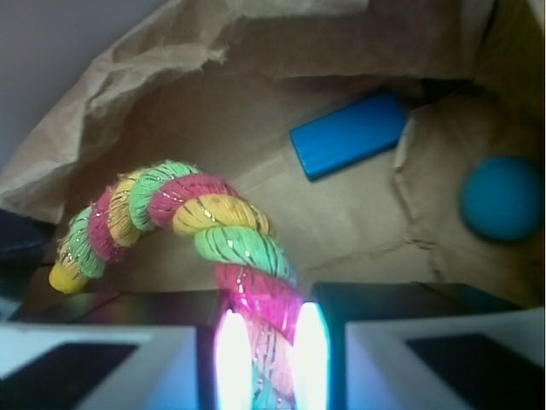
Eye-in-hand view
depth of the spot at (225, 51) 10.6cm
Which sits in front relative to the camera, the spot at (274, 170) or the spot at (182, 25)? the spot at (182, 25)
How much more depth does the spot at (279, 183) have than the spot at (183, 63)? 6.9cm
